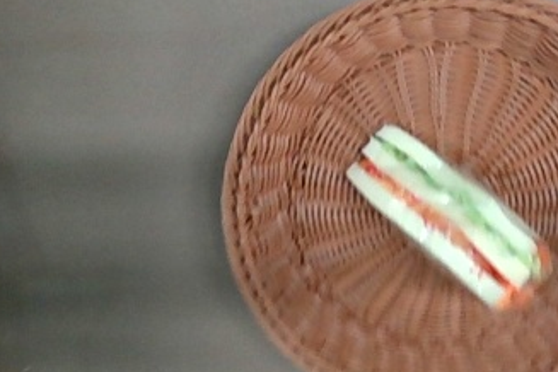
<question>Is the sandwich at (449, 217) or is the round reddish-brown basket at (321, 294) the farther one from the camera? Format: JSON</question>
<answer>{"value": "round reddish-brown basket"}</answer>
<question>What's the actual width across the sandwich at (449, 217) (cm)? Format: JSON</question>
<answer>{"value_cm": 5.0}</answer>
